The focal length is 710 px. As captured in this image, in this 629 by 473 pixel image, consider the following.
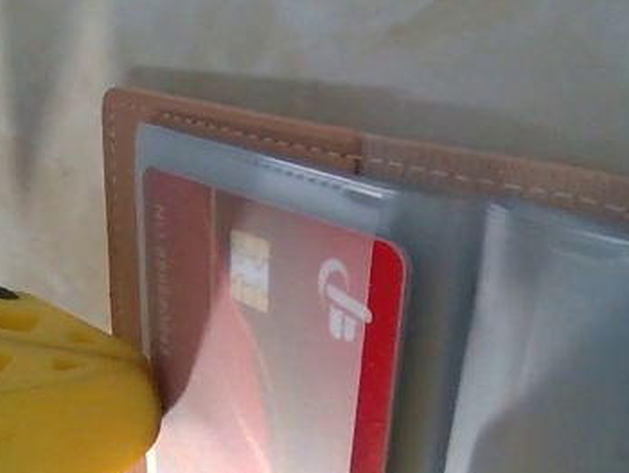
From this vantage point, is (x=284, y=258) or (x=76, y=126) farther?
(x=76, y=126)

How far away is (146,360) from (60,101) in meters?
0.06

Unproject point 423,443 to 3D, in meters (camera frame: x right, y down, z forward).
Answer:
(0.015, 0.029, 0.097)

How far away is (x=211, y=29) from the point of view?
0.384ft

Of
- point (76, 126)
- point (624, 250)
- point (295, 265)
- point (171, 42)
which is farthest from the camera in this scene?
point (76, 126)

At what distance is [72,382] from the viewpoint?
111 mm

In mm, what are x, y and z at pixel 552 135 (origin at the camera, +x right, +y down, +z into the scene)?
(28, -12, 84)

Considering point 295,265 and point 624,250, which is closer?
point 624,250

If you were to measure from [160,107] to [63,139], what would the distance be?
3.6cm

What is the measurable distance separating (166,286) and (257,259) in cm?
2.5

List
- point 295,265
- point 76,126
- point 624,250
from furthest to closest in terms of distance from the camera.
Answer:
1. point 76,126
2. point 295,265
3. point 624,250

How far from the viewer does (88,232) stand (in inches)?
5.90

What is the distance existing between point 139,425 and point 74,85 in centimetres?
6.9

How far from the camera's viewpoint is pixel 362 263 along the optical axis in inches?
3.69

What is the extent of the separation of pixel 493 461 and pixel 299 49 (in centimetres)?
6.4

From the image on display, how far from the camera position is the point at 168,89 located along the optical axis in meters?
0.13

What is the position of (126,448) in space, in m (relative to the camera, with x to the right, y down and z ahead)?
(-0.033, 0.037, 0.120)

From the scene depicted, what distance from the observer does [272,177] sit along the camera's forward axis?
0.10 meters

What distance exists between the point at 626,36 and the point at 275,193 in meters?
0.05

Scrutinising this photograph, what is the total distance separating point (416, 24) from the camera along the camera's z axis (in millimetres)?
93

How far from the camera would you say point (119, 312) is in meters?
0.14

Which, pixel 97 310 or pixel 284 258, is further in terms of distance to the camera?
pixel 97 310

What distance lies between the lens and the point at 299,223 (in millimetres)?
100
